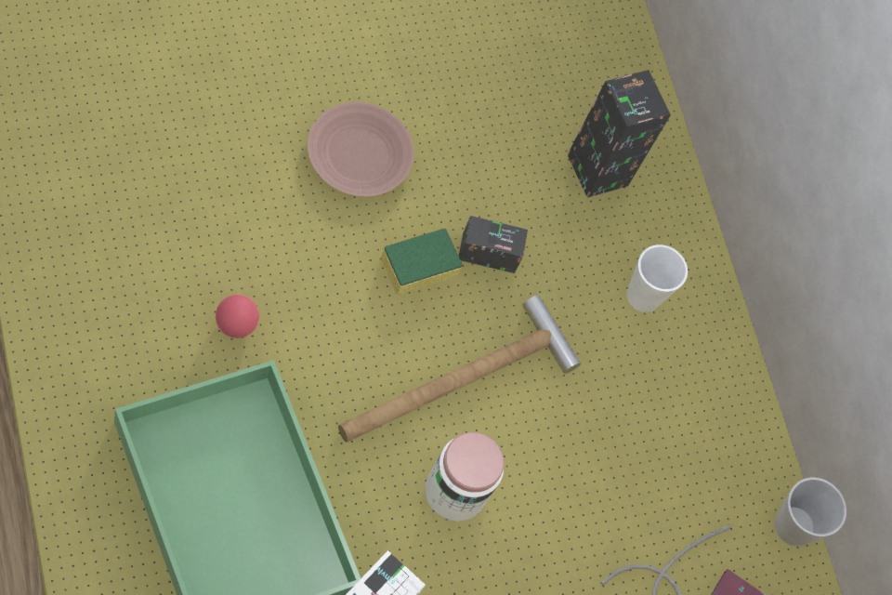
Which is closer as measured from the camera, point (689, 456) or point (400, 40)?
point (689, 456)

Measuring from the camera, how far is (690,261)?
2.612 m

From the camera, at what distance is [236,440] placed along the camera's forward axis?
2.370 m

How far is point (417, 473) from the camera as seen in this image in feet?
7.880

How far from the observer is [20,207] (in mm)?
2449

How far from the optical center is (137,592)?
226.8 centimetres

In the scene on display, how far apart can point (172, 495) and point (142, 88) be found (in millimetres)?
588

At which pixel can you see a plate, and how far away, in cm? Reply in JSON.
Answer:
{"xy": [360, 149], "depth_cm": 258.0}

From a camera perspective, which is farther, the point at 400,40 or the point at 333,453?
the point at 400,40

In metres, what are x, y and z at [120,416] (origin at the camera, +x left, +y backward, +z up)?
(0.404, -2.308, -0.148)

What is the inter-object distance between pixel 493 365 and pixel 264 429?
0.316 m

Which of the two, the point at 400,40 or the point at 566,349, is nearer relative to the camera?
the point at 566,349

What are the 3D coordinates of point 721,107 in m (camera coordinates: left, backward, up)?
(-0.434, -2.928, 0.299)

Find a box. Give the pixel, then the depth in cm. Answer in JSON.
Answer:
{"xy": [492, 244], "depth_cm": 250.0}

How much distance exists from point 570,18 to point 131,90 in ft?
2.160

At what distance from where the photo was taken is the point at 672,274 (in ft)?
8.316

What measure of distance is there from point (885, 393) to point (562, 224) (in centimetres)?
50.1

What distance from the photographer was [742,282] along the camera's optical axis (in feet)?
9.664

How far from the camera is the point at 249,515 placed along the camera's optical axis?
7.651ft
